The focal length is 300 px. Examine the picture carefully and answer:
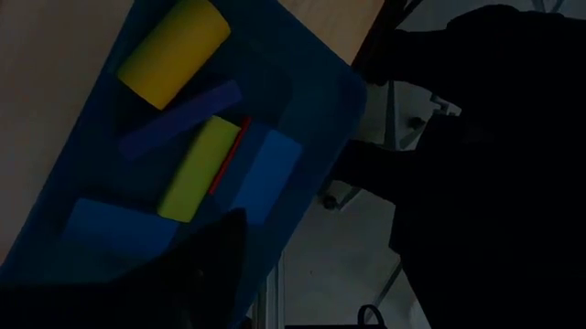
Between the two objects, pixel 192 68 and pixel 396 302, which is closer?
pixel 192 68

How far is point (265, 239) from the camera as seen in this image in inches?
7.44

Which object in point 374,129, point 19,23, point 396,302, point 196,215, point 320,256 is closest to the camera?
point 19,23

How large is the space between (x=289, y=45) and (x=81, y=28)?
108 millimetres

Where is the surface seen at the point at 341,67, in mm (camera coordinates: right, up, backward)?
(26, 56, -165)

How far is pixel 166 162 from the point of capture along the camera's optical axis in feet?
0.620

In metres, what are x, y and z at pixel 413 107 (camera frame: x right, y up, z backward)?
(0.466, 0.236, -1.164)

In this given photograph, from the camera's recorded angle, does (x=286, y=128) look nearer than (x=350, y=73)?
No

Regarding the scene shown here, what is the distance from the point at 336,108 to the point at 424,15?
3.800ft

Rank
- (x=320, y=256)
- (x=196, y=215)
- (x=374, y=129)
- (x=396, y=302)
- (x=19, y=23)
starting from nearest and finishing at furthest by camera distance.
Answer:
(x=19, y=23)
(x=196, y=215)
(x=374, y=129)
(x=320, y=256)
(x=396, y=302)

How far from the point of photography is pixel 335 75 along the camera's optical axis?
176 millimetres

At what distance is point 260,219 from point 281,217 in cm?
1.4

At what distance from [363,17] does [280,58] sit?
8.0cm

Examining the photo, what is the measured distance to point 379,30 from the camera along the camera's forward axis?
0.771 feet

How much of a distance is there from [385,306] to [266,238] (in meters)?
2.008

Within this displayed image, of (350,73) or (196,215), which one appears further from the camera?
(196,215)

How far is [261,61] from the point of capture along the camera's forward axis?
0.195 m

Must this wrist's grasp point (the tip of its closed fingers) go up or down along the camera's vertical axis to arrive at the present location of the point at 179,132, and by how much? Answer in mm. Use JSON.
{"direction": "up", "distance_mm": 38}

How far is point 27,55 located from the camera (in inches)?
5.57

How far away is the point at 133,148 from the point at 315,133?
0.105 m

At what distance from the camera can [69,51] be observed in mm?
149

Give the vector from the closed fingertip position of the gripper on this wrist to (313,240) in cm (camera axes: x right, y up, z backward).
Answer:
(7.2, -30.6, -120.1)

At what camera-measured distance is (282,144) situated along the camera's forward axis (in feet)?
0.585

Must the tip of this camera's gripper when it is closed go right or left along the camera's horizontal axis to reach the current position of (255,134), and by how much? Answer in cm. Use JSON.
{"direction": "left", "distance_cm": 3.4}

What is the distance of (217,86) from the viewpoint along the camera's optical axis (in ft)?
0.549

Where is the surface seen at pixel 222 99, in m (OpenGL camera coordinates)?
(-0.042, 0.039, -0.171)

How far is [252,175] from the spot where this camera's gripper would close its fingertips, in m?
0.078
